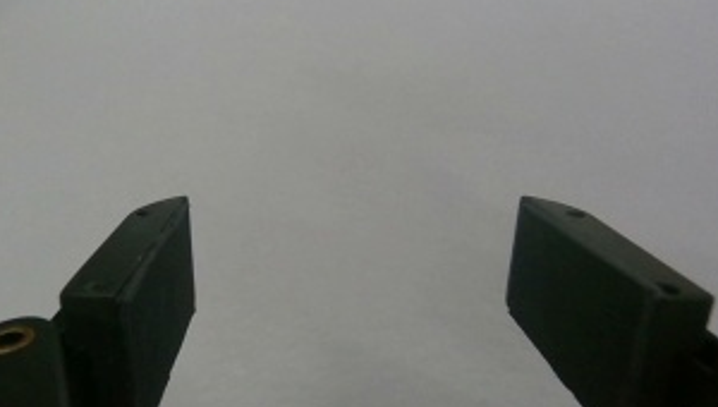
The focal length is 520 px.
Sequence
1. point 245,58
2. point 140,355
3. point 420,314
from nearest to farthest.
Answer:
point 140,355 → point 420,314 → point 245,58

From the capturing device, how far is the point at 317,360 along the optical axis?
16.6 centimetres

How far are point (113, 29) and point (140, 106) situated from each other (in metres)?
0.06

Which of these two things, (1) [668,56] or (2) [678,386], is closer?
(2) [678,386]

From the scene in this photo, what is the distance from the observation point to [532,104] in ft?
0.69

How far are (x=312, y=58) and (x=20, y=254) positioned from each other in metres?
0.15

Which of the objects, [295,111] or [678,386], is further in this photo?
[295,111]

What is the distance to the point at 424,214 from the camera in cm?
18.9

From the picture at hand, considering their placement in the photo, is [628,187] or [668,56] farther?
[668,56]

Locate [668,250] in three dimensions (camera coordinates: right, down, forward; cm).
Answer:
(9.8, 1.5, 17.6)

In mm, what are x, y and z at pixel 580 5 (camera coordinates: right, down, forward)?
(94, -84, 233)

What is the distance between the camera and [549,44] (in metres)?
0.22

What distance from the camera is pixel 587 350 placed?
3.16 inches

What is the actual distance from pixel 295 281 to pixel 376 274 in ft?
0.09

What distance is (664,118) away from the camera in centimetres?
20.2

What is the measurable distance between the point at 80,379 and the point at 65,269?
145mm

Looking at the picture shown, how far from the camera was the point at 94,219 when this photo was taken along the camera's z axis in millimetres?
199

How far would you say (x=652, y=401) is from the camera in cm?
7.2

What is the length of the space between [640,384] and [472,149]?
0.14 meters

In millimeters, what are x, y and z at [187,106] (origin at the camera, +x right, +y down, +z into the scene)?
(-76, -43, 224)

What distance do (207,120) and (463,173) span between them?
10.8cm

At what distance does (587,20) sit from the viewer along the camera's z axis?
0.751 feet

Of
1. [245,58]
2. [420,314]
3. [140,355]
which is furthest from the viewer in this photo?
[245,58]
